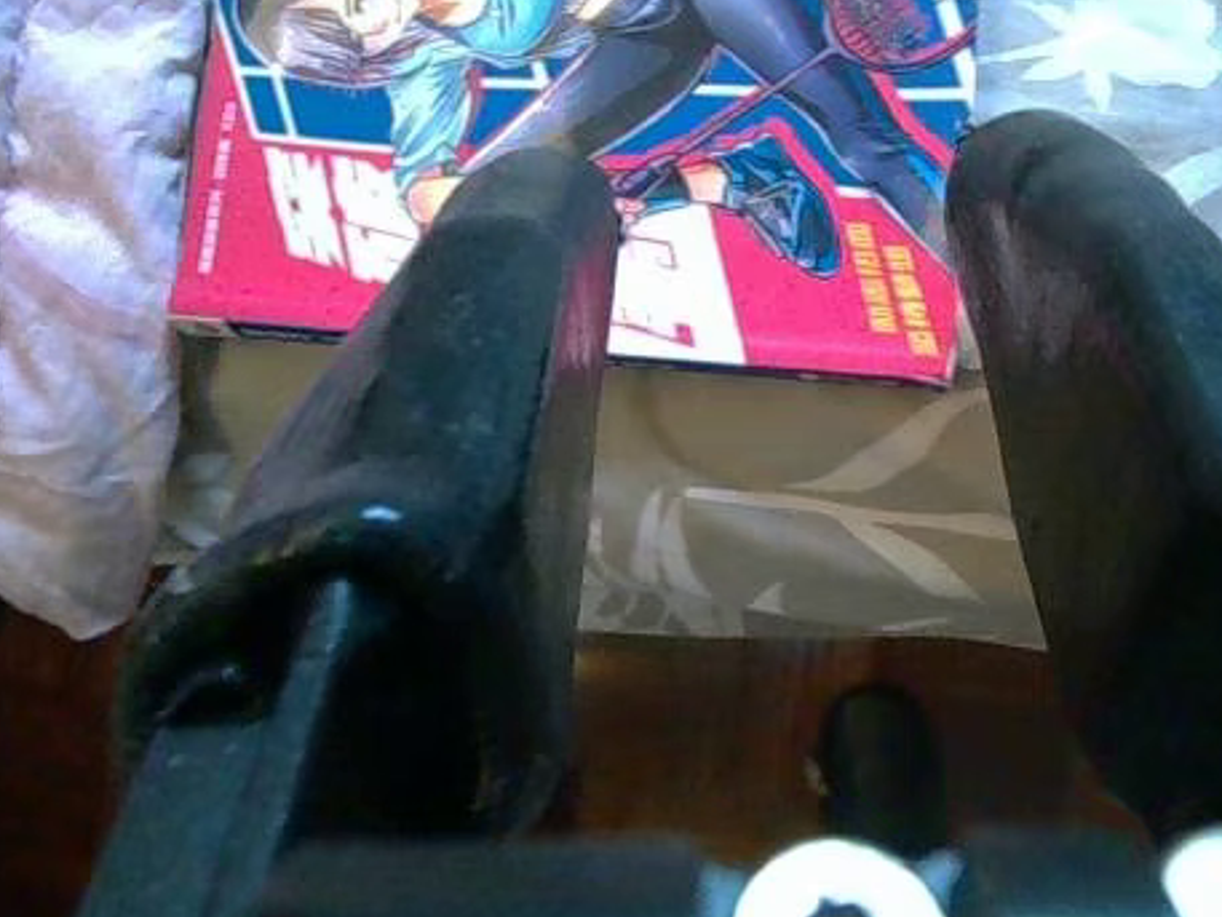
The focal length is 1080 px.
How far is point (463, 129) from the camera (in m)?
0.278
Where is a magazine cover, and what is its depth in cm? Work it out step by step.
Pixel: (717, 4)
Edge pixels: (212, 41), (969, 95)
Apparent size = √((969 - 212)² + (95 - 41)²) = 759 px
True size ≈ 19.9 cm
Distance from the camera = focal length × true size / apparent size = 1080 × 19.9 / 759 = 28.3 cm
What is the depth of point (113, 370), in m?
0.279
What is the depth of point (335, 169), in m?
0.280
